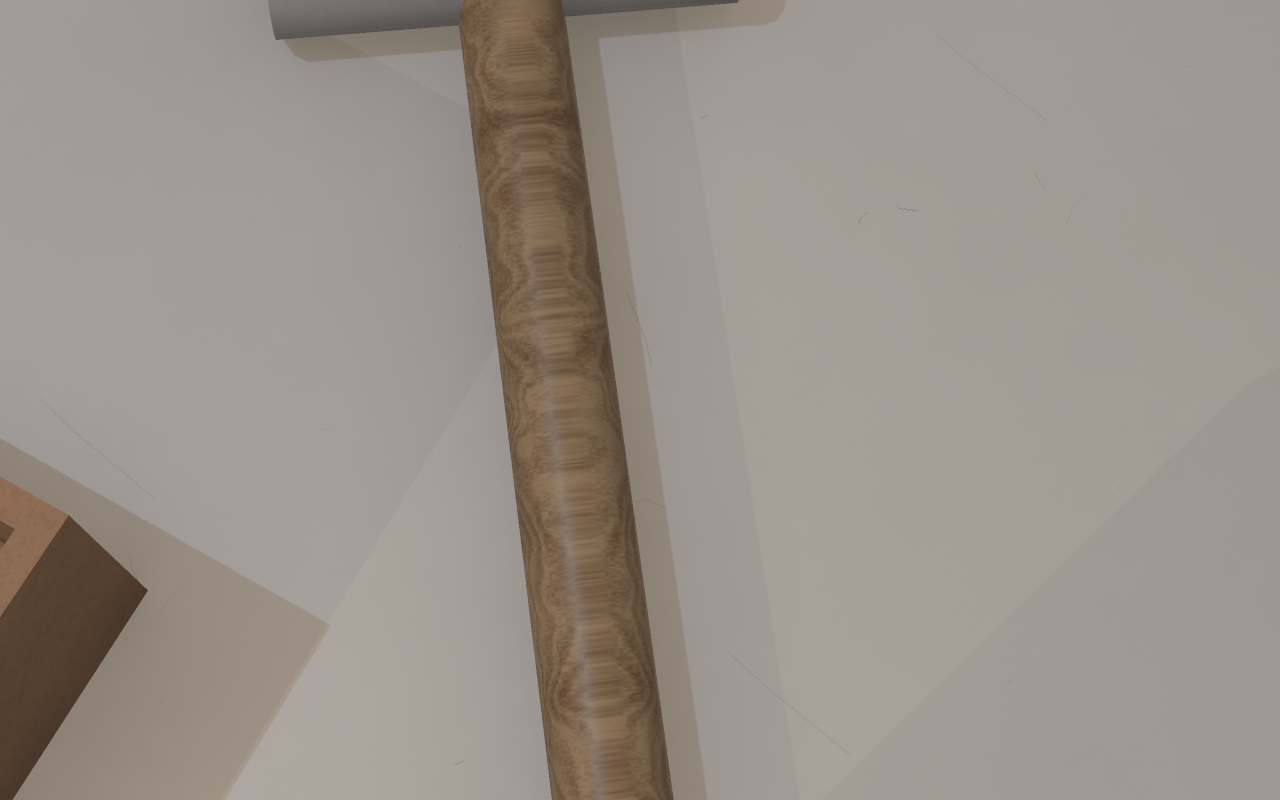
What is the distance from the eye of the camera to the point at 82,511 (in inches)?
14.91

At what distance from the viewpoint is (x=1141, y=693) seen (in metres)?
0.388

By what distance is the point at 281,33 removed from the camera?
0.401 metres

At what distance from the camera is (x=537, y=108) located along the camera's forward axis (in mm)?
387

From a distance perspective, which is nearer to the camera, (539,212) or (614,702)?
(614,702)

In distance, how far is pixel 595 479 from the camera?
1.198 feet

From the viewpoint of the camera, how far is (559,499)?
0.363 meters

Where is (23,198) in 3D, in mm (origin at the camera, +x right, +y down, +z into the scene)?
(-141, -46, 398)

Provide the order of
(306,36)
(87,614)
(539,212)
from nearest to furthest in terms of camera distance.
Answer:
1. (87,614)
2. (539,212)
3. (306,36)

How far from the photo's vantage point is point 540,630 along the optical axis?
361 mm

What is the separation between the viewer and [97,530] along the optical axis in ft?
1.240

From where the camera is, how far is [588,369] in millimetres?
373

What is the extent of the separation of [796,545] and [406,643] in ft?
0.293

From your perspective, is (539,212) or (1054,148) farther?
(1054,148)

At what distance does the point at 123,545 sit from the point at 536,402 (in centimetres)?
9.6

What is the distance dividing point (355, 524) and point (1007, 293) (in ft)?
0.530

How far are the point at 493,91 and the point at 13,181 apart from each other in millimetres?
113

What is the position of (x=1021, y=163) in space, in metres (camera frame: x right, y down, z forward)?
(0.093, -0.057, 0.422)

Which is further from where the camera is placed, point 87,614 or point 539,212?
point 539,212

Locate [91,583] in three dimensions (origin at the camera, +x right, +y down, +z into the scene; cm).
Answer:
(-10.6, 3.5, 33.4)

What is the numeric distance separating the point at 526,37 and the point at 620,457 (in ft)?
0.323

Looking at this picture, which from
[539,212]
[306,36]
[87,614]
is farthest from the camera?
[306,36]

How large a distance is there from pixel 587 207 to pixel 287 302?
0.072 m
